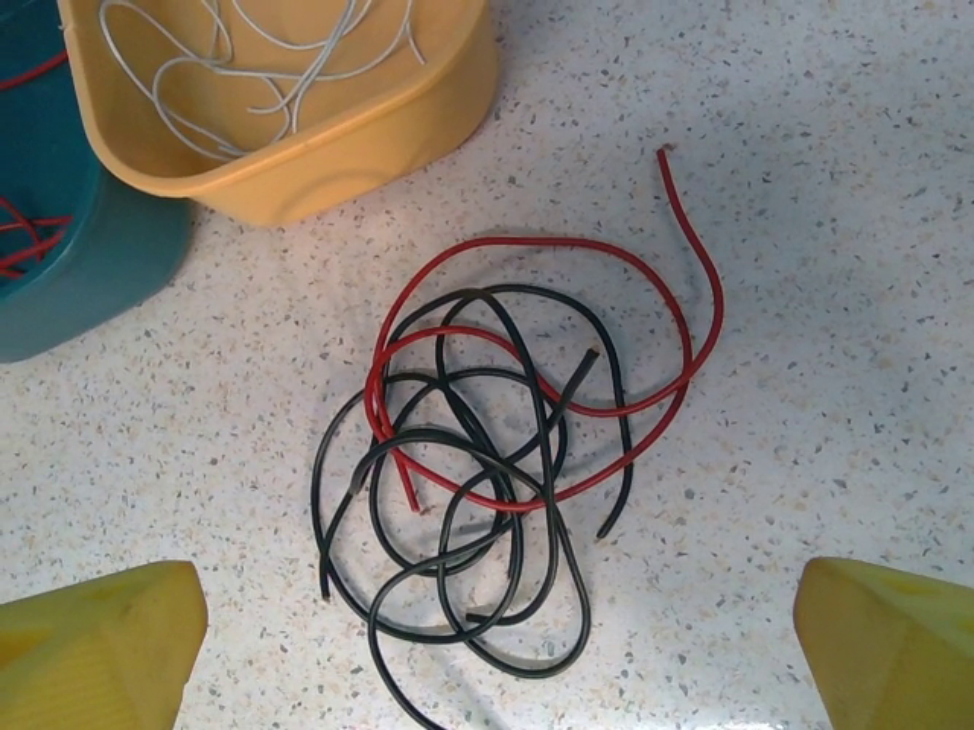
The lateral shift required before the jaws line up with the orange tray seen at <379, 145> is 4.3 cm left.
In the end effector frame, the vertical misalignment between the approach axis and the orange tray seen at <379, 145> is 5.0 cm up.
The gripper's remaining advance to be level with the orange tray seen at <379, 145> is 16.5 cm.
